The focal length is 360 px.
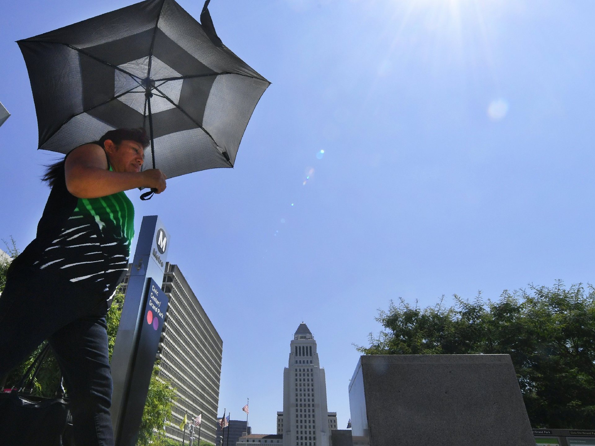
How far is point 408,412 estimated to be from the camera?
3394mm

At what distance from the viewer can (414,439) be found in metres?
3.28

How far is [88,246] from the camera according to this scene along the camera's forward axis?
156 cm

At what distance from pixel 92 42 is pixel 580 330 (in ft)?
100

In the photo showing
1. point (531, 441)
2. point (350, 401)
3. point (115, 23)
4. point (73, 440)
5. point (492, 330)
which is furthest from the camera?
point (492, 330)

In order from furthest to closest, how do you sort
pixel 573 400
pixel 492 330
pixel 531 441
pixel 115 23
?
pixel 492 330 → pixel 573 400 → pixel 531 441 → pixel 115 23

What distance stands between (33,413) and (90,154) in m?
1.07

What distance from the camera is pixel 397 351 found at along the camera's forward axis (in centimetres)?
2753

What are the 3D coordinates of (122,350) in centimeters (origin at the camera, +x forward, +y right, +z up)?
(316, -152, -110)

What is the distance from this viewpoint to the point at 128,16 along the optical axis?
214 centimetres

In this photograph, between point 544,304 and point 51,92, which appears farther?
point 544,304

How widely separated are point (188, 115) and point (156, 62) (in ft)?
1.30

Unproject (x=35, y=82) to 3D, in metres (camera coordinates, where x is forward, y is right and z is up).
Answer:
(2.32, -1.67, 0.89)

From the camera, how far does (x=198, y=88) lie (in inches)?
100

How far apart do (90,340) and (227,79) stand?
1.87 m

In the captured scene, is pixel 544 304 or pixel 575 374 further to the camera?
pixel 544 304

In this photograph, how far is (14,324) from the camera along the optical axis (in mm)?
1318

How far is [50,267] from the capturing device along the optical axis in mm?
1429

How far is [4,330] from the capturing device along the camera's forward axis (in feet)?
4.28

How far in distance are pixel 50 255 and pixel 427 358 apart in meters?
3.42

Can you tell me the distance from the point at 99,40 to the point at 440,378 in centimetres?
395

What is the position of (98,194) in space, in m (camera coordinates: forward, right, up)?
(1.52, -0.83, 0.12)

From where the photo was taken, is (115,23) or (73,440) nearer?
(73,440)
